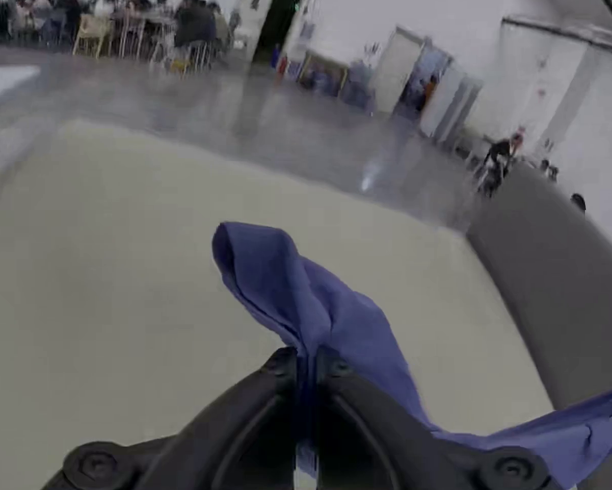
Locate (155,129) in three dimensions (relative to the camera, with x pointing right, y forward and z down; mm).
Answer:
(-1251, 2064, -938)

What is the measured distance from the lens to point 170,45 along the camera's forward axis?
334.2 centimetres

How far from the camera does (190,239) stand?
72.4 cm

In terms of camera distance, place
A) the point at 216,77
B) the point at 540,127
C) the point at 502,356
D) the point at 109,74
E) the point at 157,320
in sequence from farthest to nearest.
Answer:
the point at 540,127 → the point at 216,77 → the point at 109,74 → the point at 502,356 → the point at 157,320

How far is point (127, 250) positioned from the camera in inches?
24.32

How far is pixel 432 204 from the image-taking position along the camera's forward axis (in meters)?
3.066

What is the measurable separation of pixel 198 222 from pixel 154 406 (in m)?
0.508

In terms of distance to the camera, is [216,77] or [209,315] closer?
[209,315]

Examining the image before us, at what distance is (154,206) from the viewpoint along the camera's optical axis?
2.492ft

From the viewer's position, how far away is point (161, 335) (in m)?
0.515

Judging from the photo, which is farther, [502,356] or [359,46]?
[359,46]

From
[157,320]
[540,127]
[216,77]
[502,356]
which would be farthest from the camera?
[540,127]

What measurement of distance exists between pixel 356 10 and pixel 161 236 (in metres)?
6.879

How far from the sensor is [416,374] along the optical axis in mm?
658

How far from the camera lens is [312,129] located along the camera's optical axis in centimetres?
345.7

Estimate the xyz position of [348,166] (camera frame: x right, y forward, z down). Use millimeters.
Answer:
(442, 2922, -817)

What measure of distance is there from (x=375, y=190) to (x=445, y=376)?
87.83 inches

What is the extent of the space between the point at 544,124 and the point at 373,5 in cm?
522.5

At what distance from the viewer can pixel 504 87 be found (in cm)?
591.3

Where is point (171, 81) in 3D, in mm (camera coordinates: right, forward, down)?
(-1809, 3183, -2158)

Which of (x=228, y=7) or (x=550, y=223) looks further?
(x=228, y=7)

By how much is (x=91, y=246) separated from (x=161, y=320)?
0.272 m

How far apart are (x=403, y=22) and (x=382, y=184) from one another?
17.095ft
